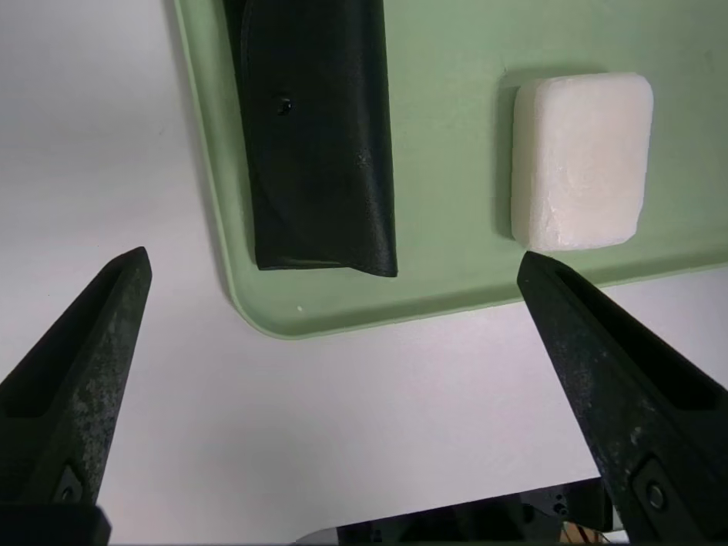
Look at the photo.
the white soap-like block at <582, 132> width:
0.063 m
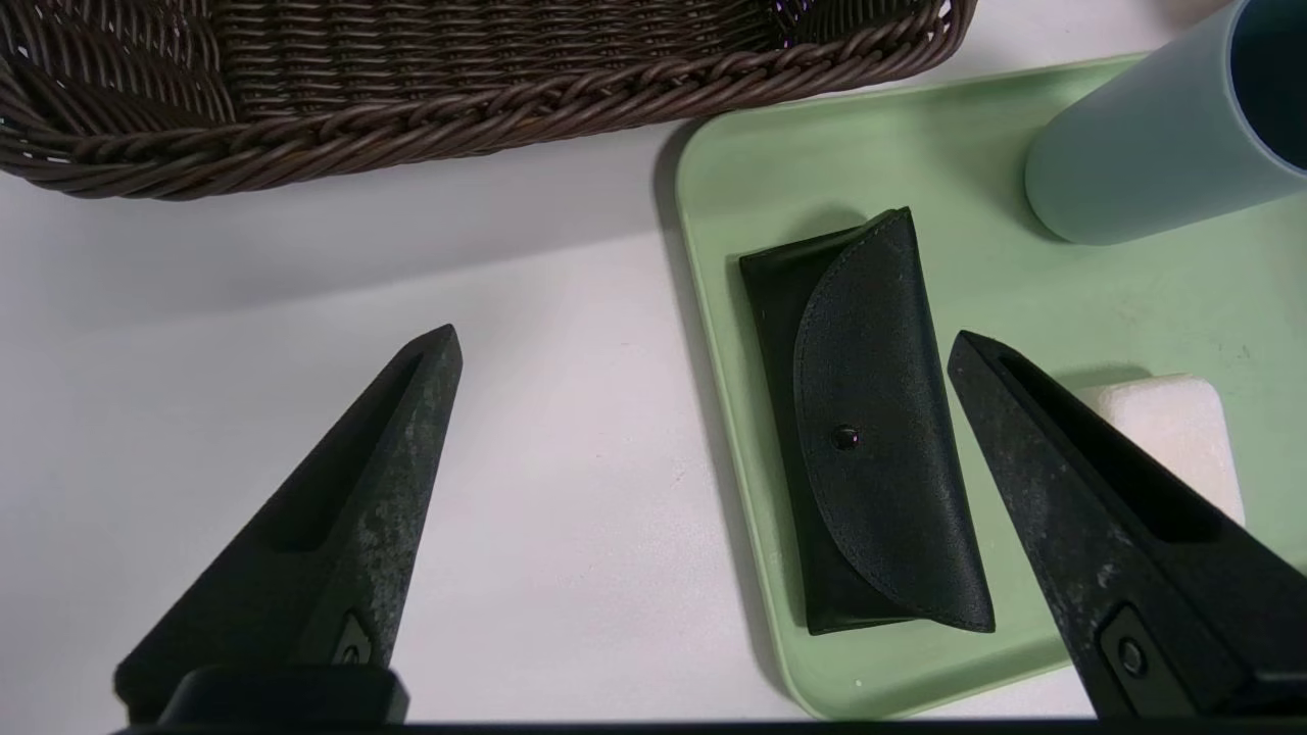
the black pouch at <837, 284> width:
0.067 m
